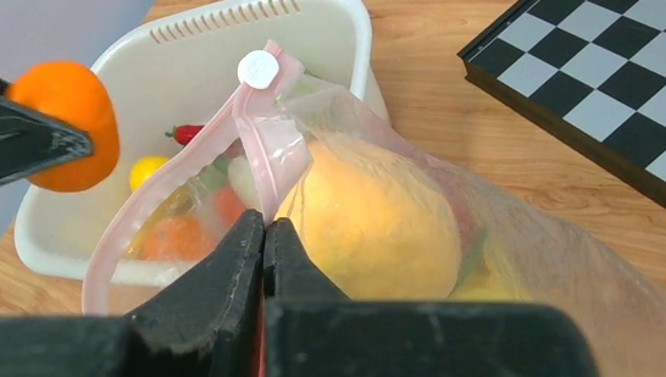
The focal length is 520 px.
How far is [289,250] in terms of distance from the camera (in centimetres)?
11.2

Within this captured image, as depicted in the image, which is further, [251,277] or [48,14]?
[48,14]

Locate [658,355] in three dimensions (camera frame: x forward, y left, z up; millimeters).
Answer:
(358, -207, -106)

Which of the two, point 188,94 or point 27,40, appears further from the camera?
point 27,40

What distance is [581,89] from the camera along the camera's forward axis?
1.431 feet

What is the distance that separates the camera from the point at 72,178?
29.5 cm

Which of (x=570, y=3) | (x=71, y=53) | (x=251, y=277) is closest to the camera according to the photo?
(x=251, y=277)

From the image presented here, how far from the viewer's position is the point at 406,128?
1.753 ft

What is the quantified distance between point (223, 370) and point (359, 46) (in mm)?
372

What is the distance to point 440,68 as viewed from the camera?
0.555 m

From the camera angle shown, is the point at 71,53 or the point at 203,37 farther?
the point at 71,53

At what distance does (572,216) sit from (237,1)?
356 millimetres

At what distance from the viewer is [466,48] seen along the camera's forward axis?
504 millimetres

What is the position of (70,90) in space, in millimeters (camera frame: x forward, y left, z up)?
(285, 151, 56)

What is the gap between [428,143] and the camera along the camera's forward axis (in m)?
0.516

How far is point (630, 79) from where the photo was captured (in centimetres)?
42.5

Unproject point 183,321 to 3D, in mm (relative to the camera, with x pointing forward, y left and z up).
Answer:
(75, 22, -19)

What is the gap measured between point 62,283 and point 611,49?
0.638m

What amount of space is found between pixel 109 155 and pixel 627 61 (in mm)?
400

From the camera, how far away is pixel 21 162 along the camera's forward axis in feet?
0.884

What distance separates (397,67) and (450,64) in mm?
59

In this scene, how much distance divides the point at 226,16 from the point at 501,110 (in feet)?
0.926

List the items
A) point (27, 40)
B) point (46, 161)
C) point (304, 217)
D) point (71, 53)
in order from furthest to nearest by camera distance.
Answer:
point (71, 53) → point (27, 40) → point (46, 161) → point (304, 217)
